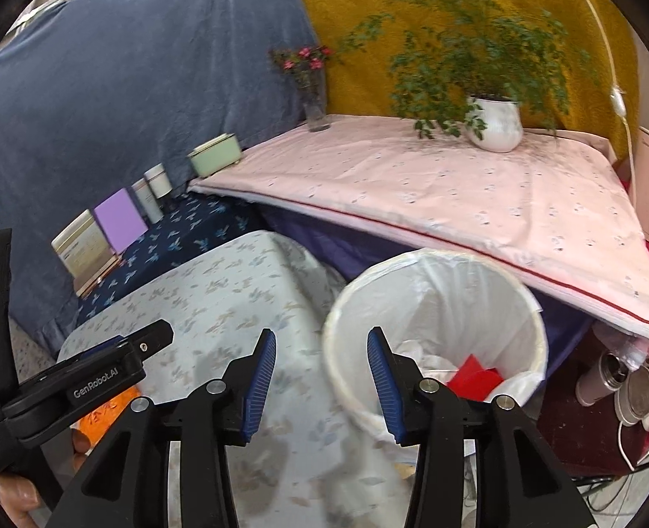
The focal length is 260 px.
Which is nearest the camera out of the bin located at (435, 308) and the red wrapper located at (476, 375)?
The red wrapper.
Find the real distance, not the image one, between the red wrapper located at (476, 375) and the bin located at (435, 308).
13.0 centimetres.
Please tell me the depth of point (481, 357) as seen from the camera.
34.1 centimetres.
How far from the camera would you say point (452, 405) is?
6.5 centimetres.
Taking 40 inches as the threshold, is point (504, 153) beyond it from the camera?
Nope.
